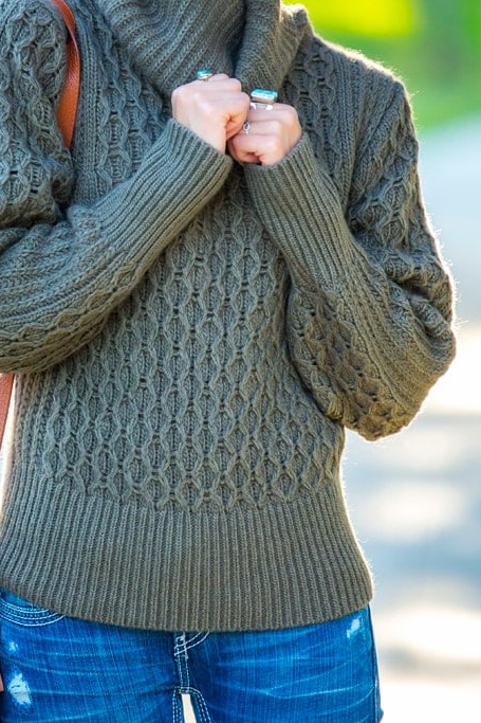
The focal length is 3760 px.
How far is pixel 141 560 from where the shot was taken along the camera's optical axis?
450cm

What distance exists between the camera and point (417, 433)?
44.1ft

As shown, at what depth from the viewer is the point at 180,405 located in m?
4.50

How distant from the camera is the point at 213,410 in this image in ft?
14.8

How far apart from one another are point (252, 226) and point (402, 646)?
4752 mm

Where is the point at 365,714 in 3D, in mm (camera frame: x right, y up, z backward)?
(153, -433, -4651)

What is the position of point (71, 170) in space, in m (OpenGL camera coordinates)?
(-0.21, 0.23, -4.59)

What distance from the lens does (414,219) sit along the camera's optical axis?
4.87 meters

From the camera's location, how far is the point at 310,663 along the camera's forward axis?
4594 mm

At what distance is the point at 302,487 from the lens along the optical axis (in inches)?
183

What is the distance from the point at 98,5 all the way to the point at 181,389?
0.54 m

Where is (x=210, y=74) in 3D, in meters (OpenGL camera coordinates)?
(-0.04, 0.36, -4.71)

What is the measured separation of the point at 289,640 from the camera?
460cm

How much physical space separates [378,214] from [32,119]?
0.53 metres

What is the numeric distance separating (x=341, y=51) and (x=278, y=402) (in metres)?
0.60

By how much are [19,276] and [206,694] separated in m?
0.60

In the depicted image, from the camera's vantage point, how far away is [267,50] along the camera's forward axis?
4.77 metres

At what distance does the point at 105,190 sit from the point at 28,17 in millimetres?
242
